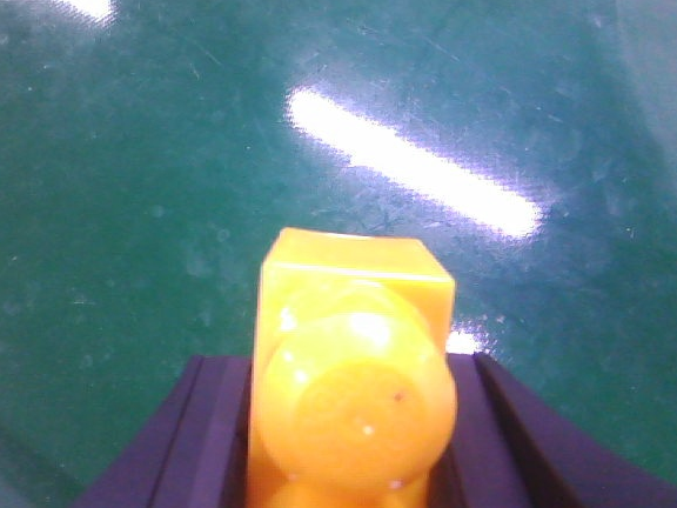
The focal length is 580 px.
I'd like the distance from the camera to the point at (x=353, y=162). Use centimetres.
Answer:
37.5 cm, roughly.
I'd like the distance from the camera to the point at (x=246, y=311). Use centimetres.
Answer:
33.0 cm, roughly.
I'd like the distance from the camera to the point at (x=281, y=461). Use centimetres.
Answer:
8.4 cm, roughly.
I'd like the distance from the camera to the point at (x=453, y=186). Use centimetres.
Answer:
37.5 cm, roughly.
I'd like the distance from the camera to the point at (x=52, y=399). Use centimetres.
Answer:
30.2 cm, roughly.
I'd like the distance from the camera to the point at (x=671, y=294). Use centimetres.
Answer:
35.7 cm, roughly.
